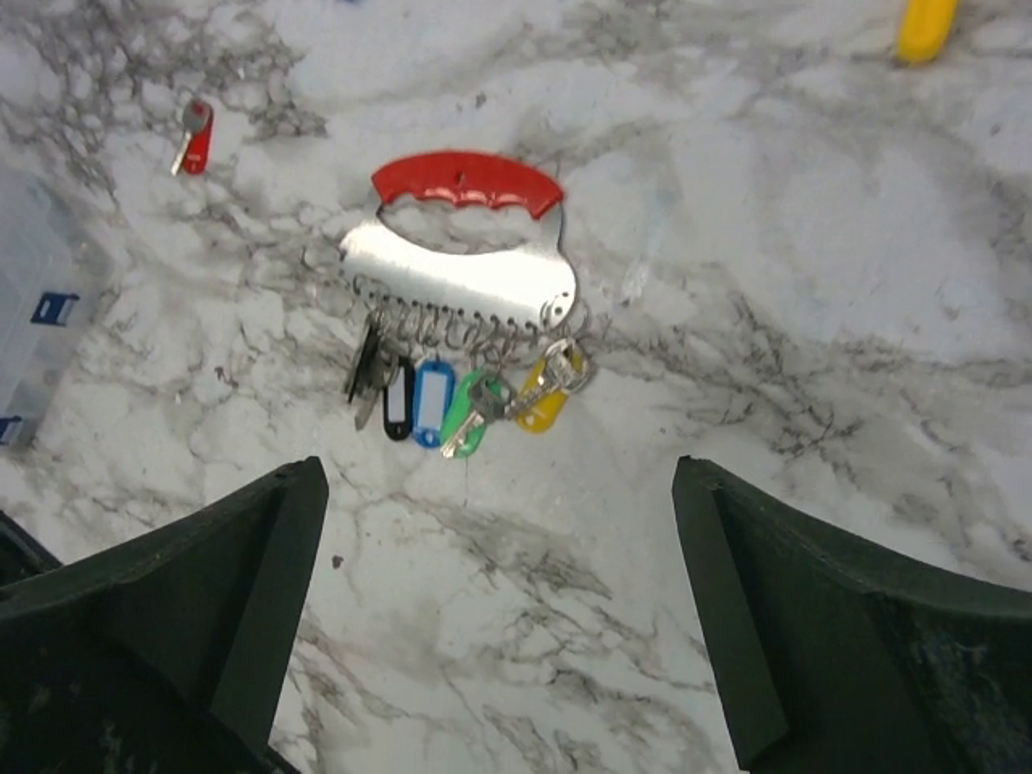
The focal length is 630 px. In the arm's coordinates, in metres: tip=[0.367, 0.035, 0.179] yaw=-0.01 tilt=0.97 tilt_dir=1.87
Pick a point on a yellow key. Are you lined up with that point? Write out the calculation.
Yellow key: pixel (545, 410)
Going straight down, the gripper lands at: (655, 441)
Error right in the picture ≈ -0.055 m
Error up in the picture ≈ 0.015 m
Picture right, in the arm's axes = (cos(yaw), sin(yaw)) = (cos(-0.01), sin(-0.01)) = (1.000, -0.010)
Picture up, in the arm's axes = (-sin(yaw), cos(yaw)) = (0.010, 1.000)
Move = error right × picture right + error up × picture up = -0.055 × (1.000, -0.010) + 0.015 × (0.010, 1.000) = (-0.055, 0.016) m
Goal = tip + move = (0.367, 0.035) + (-0.055, 0.016) = (0.312, 0.051) m
Length of the move = √((-0.055)² + 0.016²) = 0.057 m
Lined up (within 0.02 m)? 0.057 ≥ 0.02, so no
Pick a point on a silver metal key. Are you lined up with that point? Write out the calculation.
Silver metal key: pixel (195, 120)
Going straight down, the gripper lands at: (655, 441)
Error right in the picture ≈ -0.305 m
Error up in the picture ≈ 0.216 m
Picture right, in the arm's axes = (cos(yaw), sin(yaw)) = (cos(-0.01), sin(-0.01)) = (1.000, -0.010)
Picture up, in the arm's axes = (-sin(yaw), cos(yaw)) = (0.010, 1.000)
Move = error right × picture right + error up × picture up = -0.305 × (1.000, -0.010) + 0.216 × (0.010, 1.000) = (-0.303, 0.219) m
Goal = tip + move = (0.367, 0.035) + (-0.303, 0.219) = (0.064, 0.254) m
Length of the move = √((-0.303)² + 0.219²) = 0.374 m
Lined up (within 0.02 m)? 0.374 ≥ 0.02, so no
